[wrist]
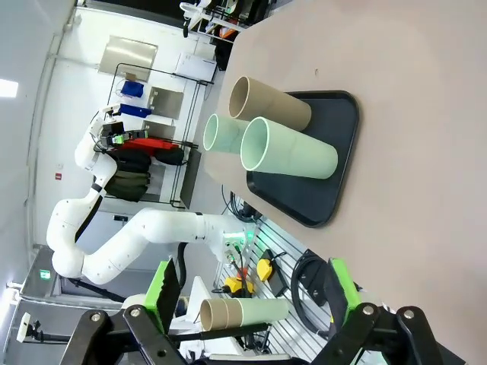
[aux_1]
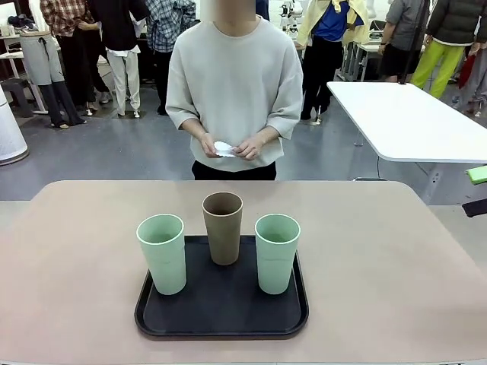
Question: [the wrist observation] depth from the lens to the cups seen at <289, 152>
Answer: I'd estimate 0.41 meters.

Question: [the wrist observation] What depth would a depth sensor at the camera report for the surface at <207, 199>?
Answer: Maybe 3.47 meters.

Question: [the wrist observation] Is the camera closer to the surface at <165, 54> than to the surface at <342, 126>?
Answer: No.

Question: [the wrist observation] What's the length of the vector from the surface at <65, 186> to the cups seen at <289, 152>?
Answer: About 4.38 meters.

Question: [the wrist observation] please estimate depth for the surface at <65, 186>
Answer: Its depth is about 3.71 meters.

